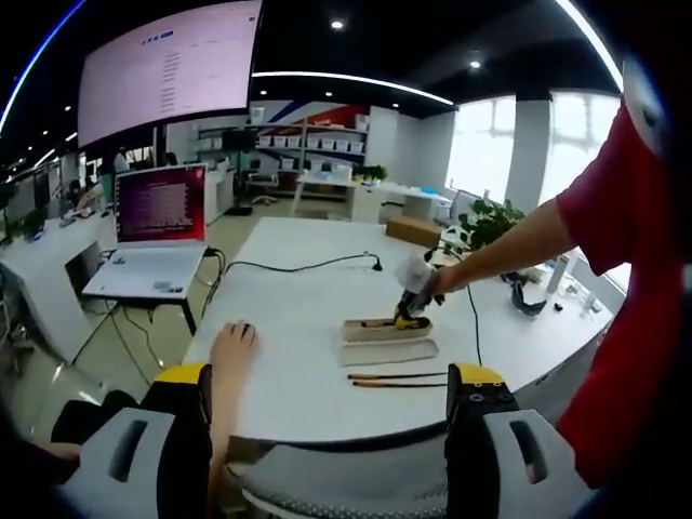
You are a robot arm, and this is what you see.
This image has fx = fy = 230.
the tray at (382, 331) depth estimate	0.5 meters
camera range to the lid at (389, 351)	0.5 meters
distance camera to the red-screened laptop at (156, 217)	0.5 meters
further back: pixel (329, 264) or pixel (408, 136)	Pixel (408, 136)
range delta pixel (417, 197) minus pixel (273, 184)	-1.1 meters
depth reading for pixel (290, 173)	5.3 meters
